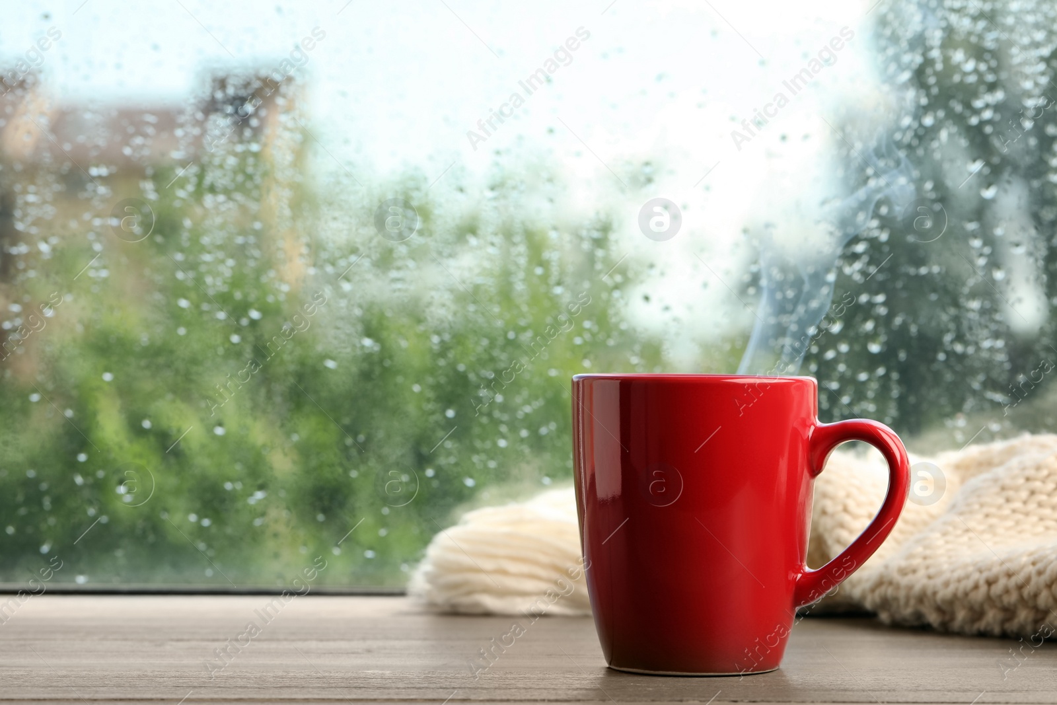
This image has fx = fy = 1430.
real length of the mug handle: 6.5 cm.
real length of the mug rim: 8.4 cm.
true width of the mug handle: 3.3 cm.
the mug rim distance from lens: 49.2 cm.
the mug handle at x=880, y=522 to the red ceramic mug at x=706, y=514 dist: 6.2 cm.
